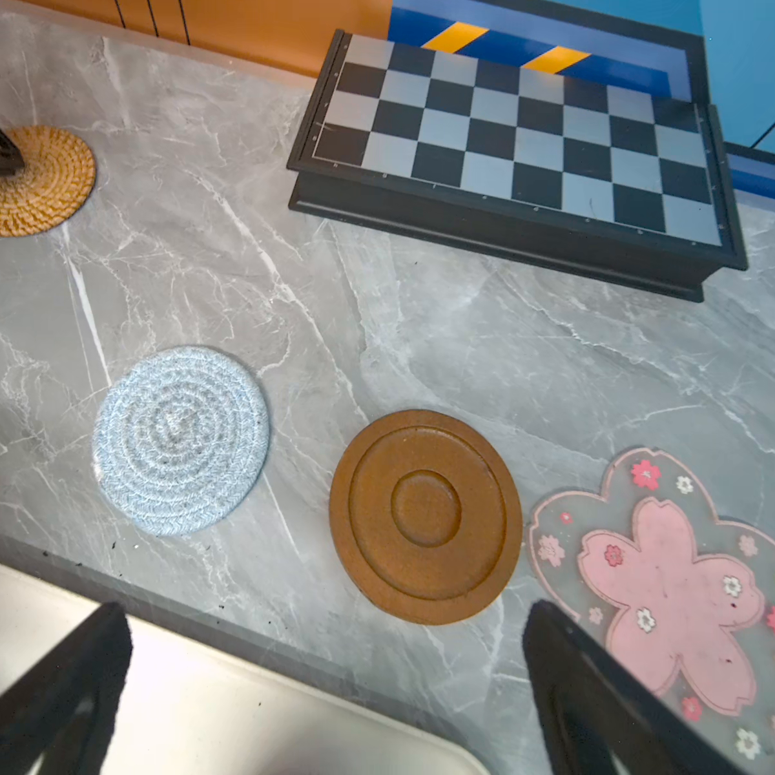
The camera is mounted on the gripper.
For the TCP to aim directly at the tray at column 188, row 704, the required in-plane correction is 0.065 m left and 0.142 m down.
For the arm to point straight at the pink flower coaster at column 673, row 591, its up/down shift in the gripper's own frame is 0.123 m down.
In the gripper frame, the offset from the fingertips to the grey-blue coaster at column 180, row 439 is 0.084 m left, 0.061 m down and 0.155 m forward.
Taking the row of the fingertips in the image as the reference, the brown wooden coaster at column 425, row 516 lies above it.
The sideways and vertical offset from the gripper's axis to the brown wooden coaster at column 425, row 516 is 0.060 m right and 0.094 m down.
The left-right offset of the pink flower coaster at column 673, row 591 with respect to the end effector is 0.197 m right.
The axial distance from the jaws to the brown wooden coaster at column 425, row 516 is 0.128 m.
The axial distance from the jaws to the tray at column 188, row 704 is 0.061 m.
